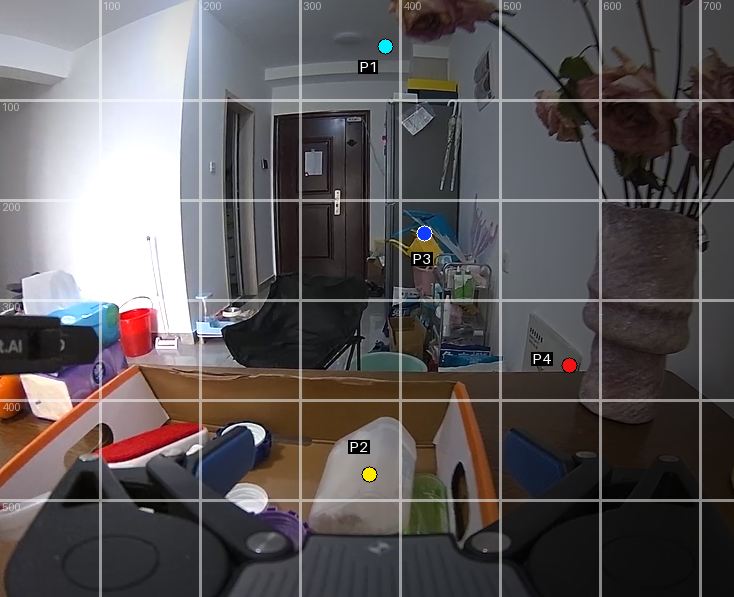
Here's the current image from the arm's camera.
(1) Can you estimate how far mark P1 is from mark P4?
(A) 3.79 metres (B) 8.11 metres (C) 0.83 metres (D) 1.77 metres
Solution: (A)
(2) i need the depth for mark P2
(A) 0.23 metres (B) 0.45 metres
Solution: (A)
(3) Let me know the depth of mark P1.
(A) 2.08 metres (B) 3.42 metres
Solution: (B)
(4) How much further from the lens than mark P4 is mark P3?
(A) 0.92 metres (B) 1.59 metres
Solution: (B)
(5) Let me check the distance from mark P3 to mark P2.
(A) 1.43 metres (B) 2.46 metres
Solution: (B)
